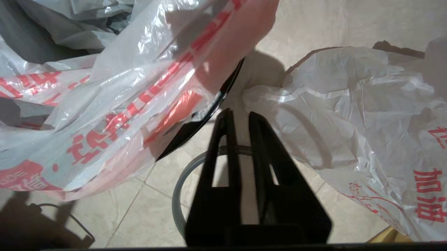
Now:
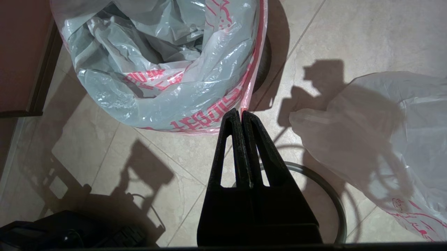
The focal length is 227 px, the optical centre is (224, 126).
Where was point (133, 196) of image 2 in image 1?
[41, 206]
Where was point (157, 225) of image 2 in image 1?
[82, 236]
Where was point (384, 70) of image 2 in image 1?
[338, 43]
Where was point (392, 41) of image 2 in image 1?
[347, 11]
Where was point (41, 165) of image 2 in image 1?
out of view
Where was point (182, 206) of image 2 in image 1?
[115, 209]
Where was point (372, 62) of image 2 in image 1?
[328, 34]
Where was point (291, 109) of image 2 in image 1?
[243, 86]
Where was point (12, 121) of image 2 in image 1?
out of view
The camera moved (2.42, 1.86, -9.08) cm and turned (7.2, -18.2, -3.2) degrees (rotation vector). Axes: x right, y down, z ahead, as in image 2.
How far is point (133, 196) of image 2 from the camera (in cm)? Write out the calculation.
In image 1: (41, 206)
Lens distortion: small
Corrected for the turn = (41, 206) rotated by (-7.2, 18.2, 3.2) degrees = (129, 215)
Disparity in y = 215 - 196 = 19 px
Pixels from centre = 215 - 126 = 89 px
Depth = (focal length * move down - pixels from centre * move ahead) / disparity = (227 * 1.86 - 89 * (-9.08)) / 19 = (422.22 - (-808.12)) / 19 = 1230.34 / 19 = 64.8 cm
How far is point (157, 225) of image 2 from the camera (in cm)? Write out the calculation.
In image 1: (82, 236)
Lens distortion: small
Corrected for the turn = (82, 236) rotated by (-7.2, 18.2, 3.2) degrees = (157, 250)
Disparity in y = 250 - 225 = 25 px
Pixels from centre = 250 - 126 = 124 px
Depth = (focal length * move down - pixels from centre * move ahead) / disparity = (227 * 1.86 - 124 * (-9.08)) / 25 = (422.22 - (-1125.92)) / 25 = 1548.14 / 25 = 61.9 cm
